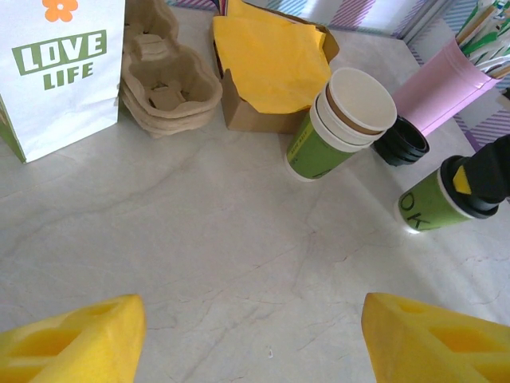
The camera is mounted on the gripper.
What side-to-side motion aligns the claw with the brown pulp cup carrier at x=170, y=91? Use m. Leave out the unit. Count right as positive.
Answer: -0.101
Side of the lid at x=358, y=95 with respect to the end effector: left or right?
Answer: right
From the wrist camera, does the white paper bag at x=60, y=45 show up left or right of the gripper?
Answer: left
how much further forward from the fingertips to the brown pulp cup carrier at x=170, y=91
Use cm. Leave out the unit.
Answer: 34.6
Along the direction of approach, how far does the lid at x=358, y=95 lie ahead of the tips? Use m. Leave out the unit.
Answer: 0.293
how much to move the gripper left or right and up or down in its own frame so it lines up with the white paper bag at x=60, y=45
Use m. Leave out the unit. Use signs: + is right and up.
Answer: -0.152, 0.069
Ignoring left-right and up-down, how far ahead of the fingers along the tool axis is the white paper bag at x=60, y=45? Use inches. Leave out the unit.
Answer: 8.1
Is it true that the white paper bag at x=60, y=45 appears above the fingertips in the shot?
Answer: yes
